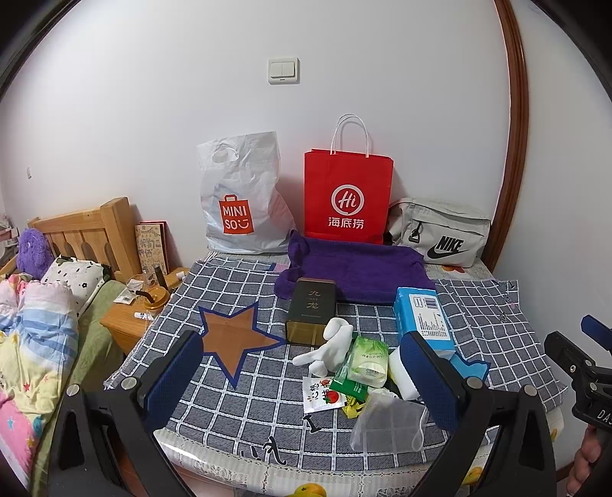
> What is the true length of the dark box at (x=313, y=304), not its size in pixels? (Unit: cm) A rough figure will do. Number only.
13
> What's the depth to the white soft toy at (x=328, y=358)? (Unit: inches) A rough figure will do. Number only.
13
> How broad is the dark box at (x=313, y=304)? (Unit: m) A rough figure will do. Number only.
0.08
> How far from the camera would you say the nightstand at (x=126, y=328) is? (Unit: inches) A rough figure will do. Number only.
23
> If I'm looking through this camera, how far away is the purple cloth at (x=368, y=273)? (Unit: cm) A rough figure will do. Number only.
57
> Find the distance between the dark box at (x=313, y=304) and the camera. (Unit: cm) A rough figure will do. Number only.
40
